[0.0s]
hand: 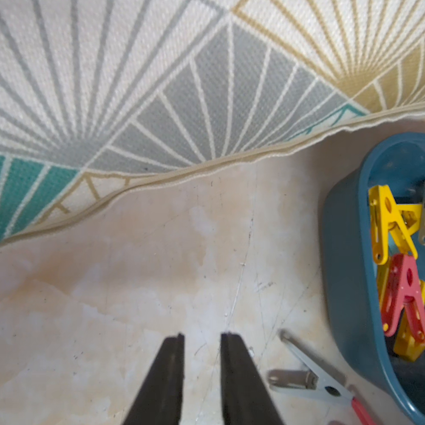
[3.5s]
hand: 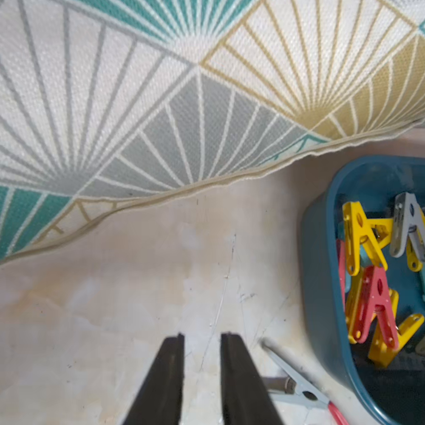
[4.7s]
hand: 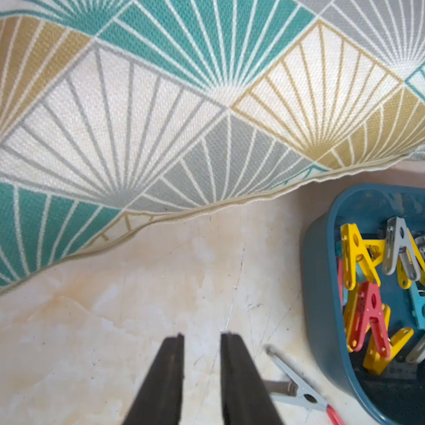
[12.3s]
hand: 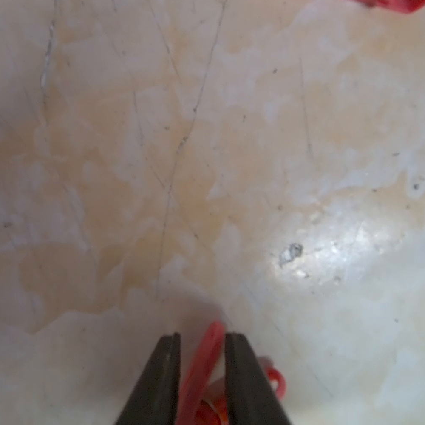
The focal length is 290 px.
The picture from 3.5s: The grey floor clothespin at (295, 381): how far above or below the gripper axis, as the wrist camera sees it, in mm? down: 122 mm
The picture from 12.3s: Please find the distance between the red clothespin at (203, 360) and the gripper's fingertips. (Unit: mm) 7 mm
